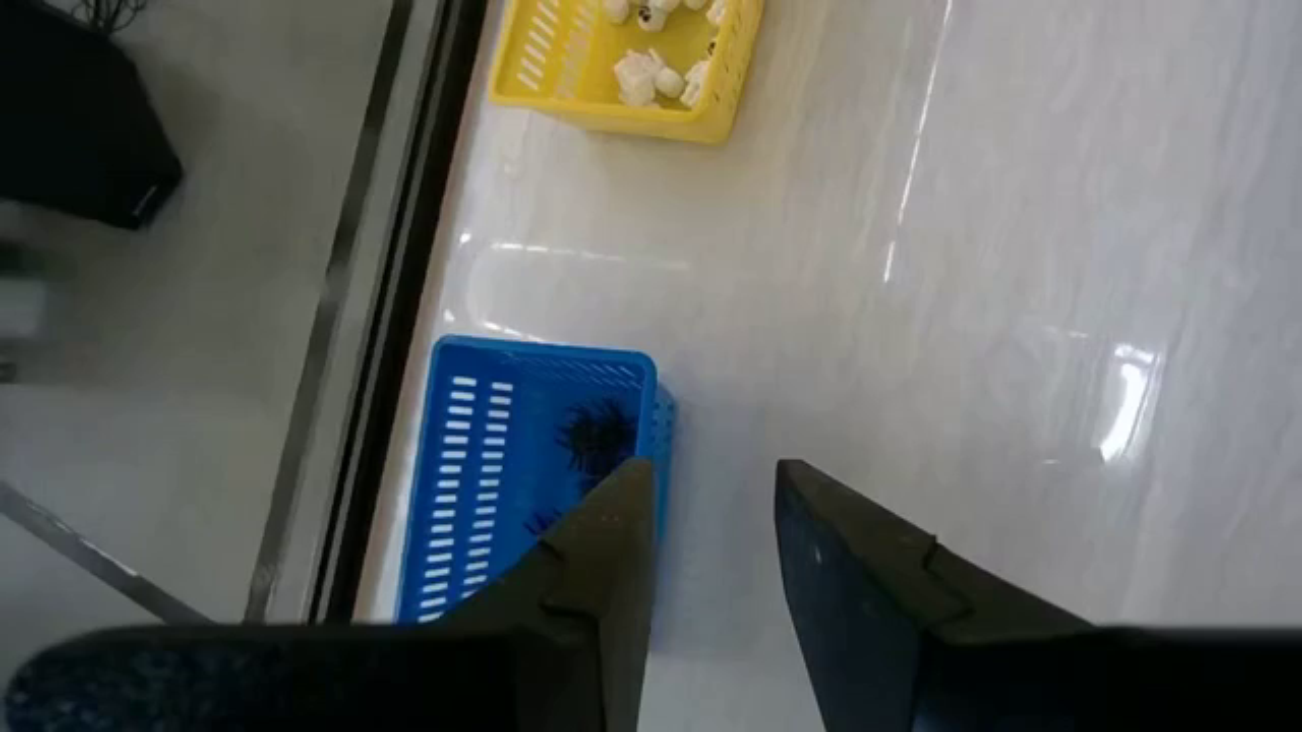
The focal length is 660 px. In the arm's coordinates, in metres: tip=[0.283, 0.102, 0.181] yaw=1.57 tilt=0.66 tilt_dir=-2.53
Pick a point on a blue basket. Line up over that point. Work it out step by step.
Blue basket: at (509, 478)
Where the gripper would land: (863, 486)
Error right in the image ≈ -0.174 m
Error up in the image ≈ 0.005 m
Image right, in the arm's axes = (cos(yaw), sin(yaw)) = (cos(1.57), sin(1.57)) = (0.001, 1.000)
Image up, in the arm's axes = (-sin(yaw), cos(yaw)) = (-1.000, 0.001)
Move = error right · image right + error up · image up = -0.174 · (0.001, 1.000) + 0.005 · (-1.000, 0.001) = (-0.005, -0.174) m
New position = tip + move = (0.283, 0.102) + (-0.005, -0.174) = (0.278, -0.072) m
Distance to move = √((-0.005)² + (-0.174)²) = 0.174 m
Lined up before the move (within 0.02 m)? 0.174 ≥ 0.02, so no
